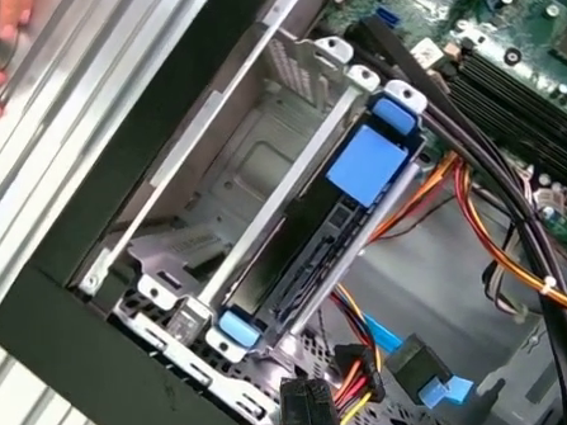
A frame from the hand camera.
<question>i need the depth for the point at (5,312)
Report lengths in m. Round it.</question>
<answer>About 0.20 meters.</answer>
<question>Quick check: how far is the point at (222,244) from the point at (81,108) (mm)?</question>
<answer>approx 152 millimeters</answer>
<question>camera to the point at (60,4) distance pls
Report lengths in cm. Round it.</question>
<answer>Looks like 37 centimeters.</answer>
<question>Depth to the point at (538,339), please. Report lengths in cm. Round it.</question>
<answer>Roughly 29 centimeters from the viewpoint.</answer>
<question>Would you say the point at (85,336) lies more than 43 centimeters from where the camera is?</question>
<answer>no</answer>
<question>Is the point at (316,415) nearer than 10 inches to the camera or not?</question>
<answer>yes</answer>
